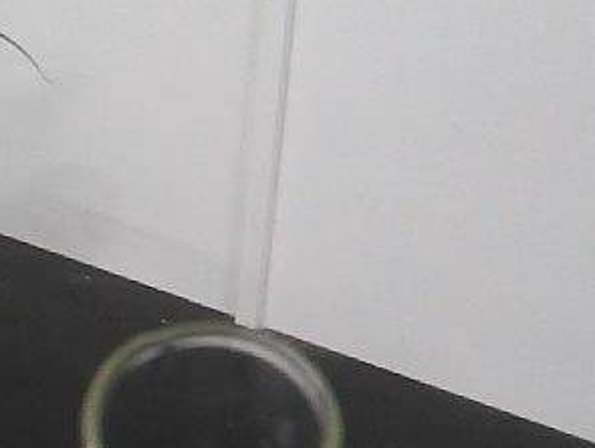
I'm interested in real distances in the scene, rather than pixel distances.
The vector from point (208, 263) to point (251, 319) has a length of 7.4 cm.
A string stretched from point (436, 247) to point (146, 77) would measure 32.9 cm.
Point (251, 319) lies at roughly 98.3 cm from the camera.
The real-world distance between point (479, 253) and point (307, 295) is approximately 17.5 cm.
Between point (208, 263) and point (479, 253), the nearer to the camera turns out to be point (479, 253).
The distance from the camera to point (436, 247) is 88.3 cm.
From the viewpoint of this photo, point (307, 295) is 95.8 cm away.
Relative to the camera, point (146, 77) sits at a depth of 97.7 cm.
